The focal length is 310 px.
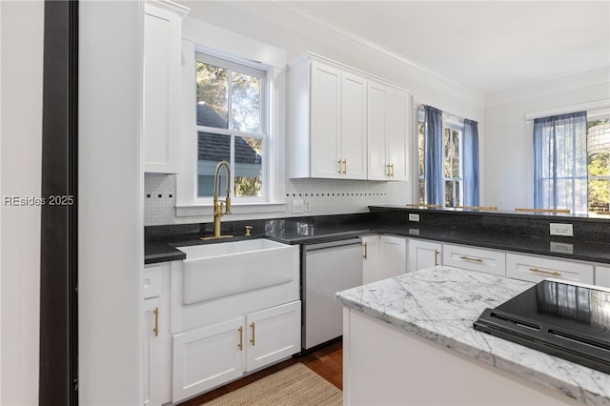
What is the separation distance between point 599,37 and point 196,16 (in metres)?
4.11

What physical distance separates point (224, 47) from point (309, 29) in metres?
0.96

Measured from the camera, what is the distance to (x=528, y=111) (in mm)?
4797

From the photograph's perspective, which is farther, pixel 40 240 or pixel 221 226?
pixel 221 226

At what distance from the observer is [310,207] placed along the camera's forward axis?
296 centimetres

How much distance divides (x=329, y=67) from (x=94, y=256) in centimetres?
272

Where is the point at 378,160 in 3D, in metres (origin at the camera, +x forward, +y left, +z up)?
(3.11, -0.75, 0.43)

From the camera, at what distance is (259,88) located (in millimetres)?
2736

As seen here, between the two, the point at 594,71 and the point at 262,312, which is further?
the point at 594,71

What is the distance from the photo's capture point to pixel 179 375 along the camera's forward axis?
1.67 meters

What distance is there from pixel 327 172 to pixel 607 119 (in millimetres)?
4337

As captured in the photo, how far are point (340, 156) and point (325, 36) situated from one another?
1.28 metres

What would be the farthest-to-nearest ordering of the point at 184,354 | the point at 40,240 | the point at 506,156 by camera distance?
the point at 506,156 → the point at 184,354 → the point at 40,240

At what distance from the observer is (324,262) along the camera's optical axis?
88.4 inches

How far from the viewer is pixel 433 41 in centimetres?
336

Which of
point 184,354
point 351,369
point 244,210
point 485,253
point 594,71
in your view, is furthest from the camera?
point 594,71

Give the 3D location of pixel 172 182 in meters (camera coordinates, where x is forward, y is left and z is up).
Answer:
(2.19, 0.95, 0.15)

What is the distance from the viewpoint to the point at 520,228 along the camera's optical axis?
2.39 meters

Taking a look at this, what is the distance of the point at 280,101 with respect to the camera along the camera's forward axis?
2.72m

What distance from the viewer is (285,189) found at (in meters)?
2.77

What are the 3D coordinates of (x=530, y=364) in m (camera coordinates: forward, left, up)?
(0.60, -0.44, -0.31)

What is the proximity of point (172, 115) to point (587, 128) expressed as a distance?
543cm

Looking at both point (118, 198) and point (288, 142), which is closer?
point (118, 198)
